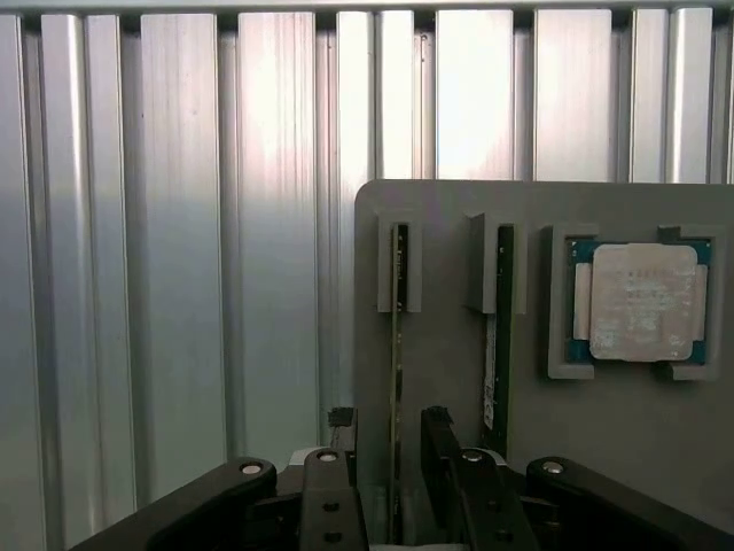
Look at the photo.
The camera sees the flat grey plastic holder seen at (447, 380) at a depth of 7.0 in.
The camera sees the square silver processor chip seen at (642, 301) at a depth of 6.5 in.
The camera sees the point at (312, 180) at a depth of 7.3 in.
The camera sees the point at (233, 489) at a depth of 3.6 in.
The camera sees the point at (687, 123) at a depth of 7.2 in.
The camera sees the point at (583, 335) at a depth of 6.6 in.
